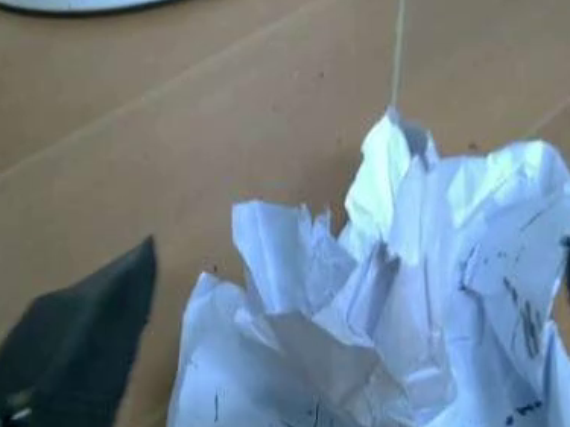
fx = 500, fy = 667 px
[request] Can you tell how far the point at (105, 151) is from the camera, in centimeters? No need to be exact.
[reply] Around 24 cm
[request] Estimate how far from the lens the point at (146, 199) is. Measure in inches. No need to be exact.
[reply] Around 9 in
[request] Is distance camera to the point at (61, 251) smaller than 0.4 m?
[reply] Yes
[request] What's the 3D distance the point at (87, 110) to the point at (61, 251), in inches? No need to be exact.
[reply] Around 3 in
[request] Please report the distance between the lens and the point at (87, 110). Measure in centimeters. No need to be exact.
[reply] Around 26 cm
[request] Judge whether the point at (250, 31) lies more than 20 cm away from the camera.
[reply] Yes
